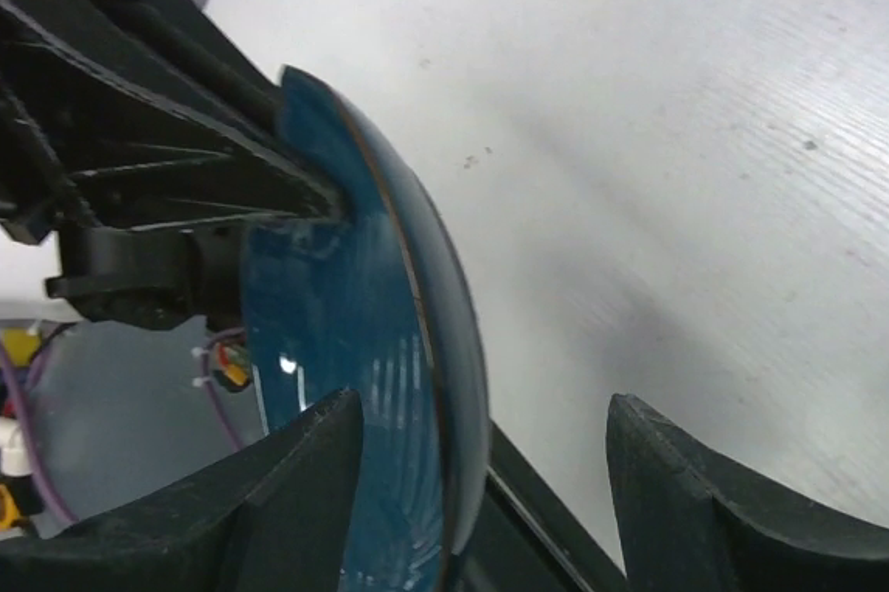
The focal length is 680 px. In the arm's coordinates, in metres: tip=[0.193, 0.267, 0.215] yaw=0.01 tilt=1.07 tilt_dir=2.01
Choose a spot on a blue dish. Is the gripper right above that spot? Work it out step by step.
Blue dish: at (357, 307)
Going straight down, the gripper lands at: (482, 408)
Error right in the image ≈ -0.068 m
Error up in the image ≈ 0.027 m
Image right, in the arm's axes = (cos(yaw), sin(yaw)) = (cos(0.01), sin(0.01)) = (1.000, 0.010)
Image up, in the arm's axes = (-sin(yaw), cos(yaw)) = (-0.010, 1.000)
Move = error right × image right + error up × image up = -0.068 × (1.000, 0.010) + 0.027 × (-0.010, 1.000) = (-0.068, 0.026) m
Target = tip + move = (0.193, 0.267) + (-0.068, 0.026) = (0.125, 0.293) m
Distance to move = √((-0.068)² + 0.026²) = 0.073 m
Lined up (within 0.02 m)? 0.073 ≥ 0.02, so no
